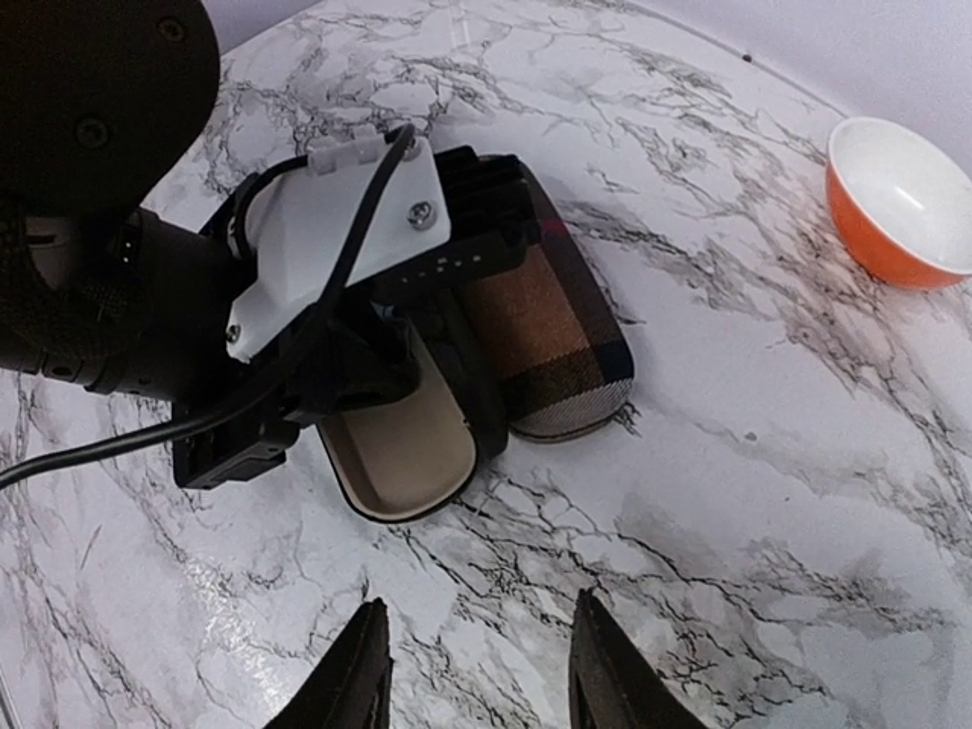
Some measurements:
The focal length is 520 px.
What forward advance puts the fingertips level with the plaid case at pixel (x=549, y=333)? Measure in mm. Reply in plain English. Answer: Along the gripper's pointing direction, the plaid case at pixel (x=549, y=333) lies ahead of the fingertips by 131 millimetres.
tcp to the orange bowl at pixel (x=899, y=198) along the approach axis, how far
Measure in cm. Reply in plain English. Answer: Along the gripper's pointing direction, the orange bowl at pixel (x=899, y=198) lies ahead of the fingertips by 19.7 centimetres.
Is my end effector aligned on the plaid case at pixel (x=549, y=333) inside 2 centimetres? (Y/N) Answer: N
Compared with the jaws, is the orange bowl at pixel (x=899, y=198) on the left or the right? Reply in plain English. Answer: To bring the tool in line with the orange bowl at pixel (x=899, y=198), nudge it right.
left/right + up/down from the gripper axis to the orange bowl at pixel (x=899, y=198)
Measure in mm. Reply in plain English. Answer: In the gripper's own frame, pointing the fingers straight at the orange bowl at pixel (x=899, y=198) calls for a shift of 264 millimetres to the right and 74 millimetres up.
